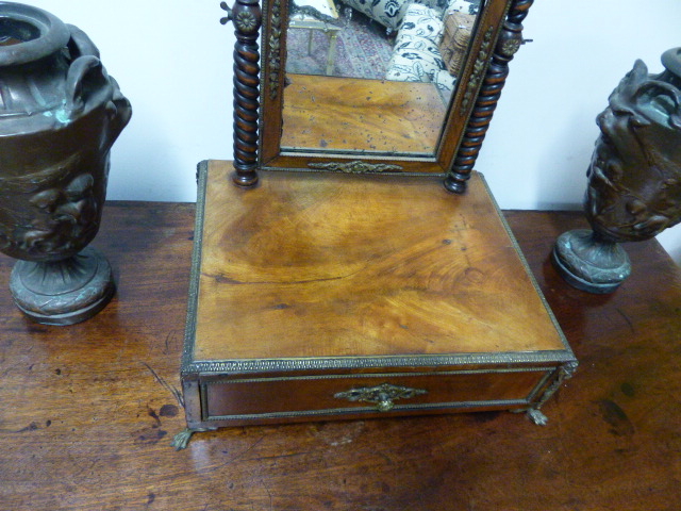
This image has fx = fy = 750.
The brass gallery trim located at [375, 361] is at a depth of 695 mm.
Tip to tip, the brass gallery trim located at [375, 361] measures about 359 mm.
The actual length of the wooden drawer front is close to 346 mm.
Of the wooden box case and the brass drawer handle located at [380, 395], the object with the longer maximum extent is the wooden box case.
